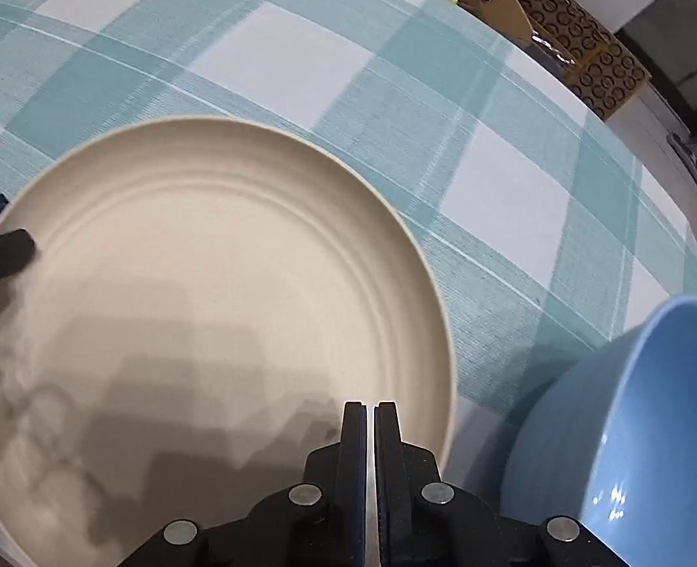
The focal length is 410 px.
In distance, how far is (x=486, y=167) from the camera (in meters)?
0.20

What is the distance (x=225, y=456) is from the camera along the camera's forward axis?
12.8 cm

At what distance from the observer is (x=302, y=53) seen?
186 mm

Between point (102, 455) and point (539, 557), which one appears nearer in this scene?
point (539, 557)

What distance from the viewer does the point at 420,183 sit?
7.12 inches

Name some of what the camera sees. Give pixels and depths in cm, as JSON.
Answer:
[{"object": "blue bowl", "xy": [646, 439], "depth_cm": 15.1}]

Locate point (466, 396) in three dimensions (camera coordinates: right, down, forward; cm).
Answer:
(5.0, 4.7, 15.9)

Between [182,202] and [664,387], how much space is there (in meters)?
0.22

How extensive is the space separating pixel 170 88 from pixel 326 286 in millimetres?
122

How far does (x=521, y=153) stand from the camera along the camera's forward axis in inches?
8.16

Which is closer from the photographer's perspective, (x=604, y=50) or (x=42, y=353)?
(x=42, y=353)

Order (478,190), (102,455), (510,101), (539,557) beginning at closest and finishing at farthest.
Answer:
1. (539,557)
2. (102,455)
3. (478,190)
4. (510,101)

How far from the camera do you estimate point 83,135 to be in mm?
145

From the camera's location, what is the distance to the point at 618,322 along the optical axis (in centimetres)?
19.6

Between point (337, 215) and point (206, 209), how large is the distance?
0.05 meters

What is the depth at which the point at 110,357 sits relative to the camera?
0.428ft

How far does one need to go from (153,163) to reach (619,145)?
30.6 cm

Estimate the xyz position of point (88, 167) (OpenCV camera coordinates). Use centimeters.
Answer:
(-10.5, -4.9, 13.4)
